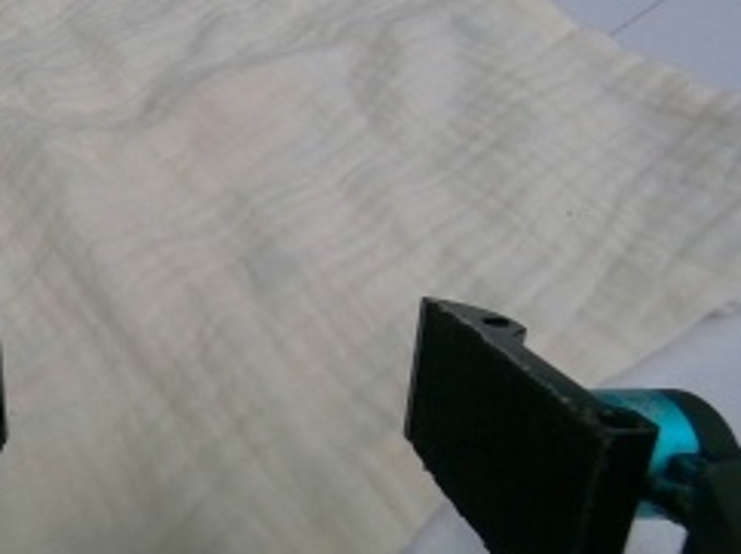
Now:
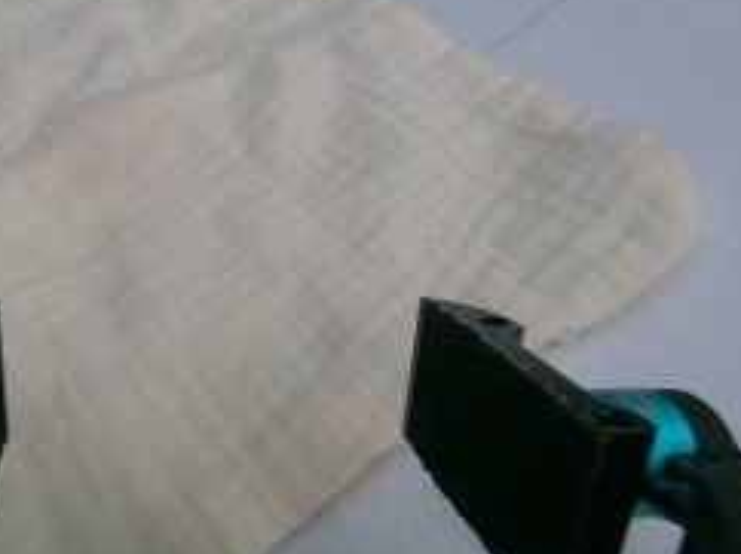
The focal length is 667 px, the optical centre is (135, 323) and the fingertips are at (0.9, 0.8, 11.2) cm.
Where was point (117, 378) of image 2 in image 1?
[260, 336]
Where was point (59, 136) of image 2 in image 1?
[178, 104]
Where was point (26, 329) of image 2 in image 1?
[161, 288]
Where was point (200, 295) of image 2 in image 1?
[338, 259]
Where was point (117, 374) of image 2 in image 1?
[260, 333]
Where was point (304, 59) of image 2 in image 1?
[425, 37]
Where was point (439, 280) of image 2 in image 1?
[586, 251]
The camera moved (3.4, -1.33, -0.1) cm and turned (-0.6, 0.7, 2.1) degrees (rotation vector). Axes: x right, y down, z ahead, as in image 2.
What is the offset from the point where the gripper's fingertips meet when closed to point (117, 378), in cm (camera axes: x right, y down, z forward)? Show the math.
Same point in image 1: (260, 336)
Lens distortion: small
Corrected for the turn = (260, 336) rotated by (0.6, -0.7, -2.1) degrees = (252, 325)
Disparity in x = 252 - 117 = 135 px
Pixels from centre = 252 - 135 = 117 px
Depth = (focal length · move right - pixels from centre · move ahead) / disparity = (667 · 3.4 - 117 · (-0.1)) / 135 = (2267.8 - (-11.7)) / 135 = 2279.5 / 135 = 16.9 cm
Right of the camera = (x - centre x) · depth / focal length = (117 - 135) · 16.9 / 667 = -0.5 cm
Down from the camera = (y - centre y) · depth / focal length = (378 - 323) · 16.9 / 667 = 1.4 cm
Offset = (right, down, depth) - fingertips = (-0.5, 1.4, 16.9) - (0.9, 0.8, 11.2) = (-1.4, 0.6, 5.7) cm
Would the fingertips close on that exact spot? no
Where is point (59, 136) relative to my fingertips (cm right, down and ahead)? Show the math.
Same point in image 1: (178, 104)
Lens distortion: small
Corrected for the turn = (178, 104) rotated by (0.6, -0.7, -2.1) degrees = (162, 95)
Disparity in x = 162 - 59 = 103 px
Pixels from centre = 162 - 135 = 27 px
Depth = (focal length · move right - pixels from centre · move ahead) / disparity = (667 · 3.4 - 27 · (-0.1)) / 103 = (2267.8 - (-2.7)) / 103 = 2270.5 / 103 = 22.0 cm
Right of the camera = (x - centre x) · depth / focal length = (59 - 135) · 22.0 / 667 = -2.5 cm
Down from the camera = (y - centre y) · depth / focal length = (136 - 323) · 22.0 / 667 = -6.2 cm
Offset = (right, down, depth) - fingertips = (-2.5, -6.2, 22.0) - (0.9, 0.8, 11.2) = (-3.4, -7.0, 10.8) cm
Would the fingertips close on that exact spot? no
